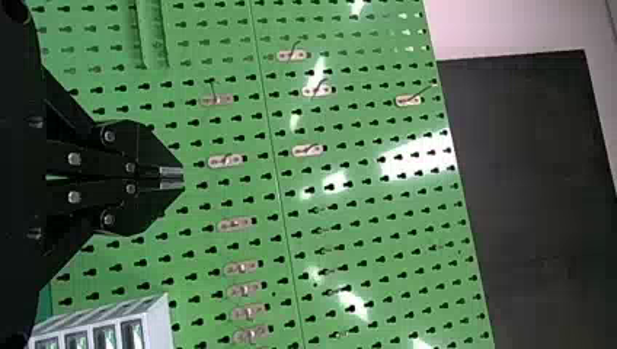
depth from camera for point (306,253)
29 inches

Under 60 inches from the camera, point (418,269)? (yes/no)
yes

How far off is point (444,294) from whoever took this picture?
32 inches

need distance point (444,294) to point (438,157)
14 inches

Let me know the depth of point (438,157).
33 inches

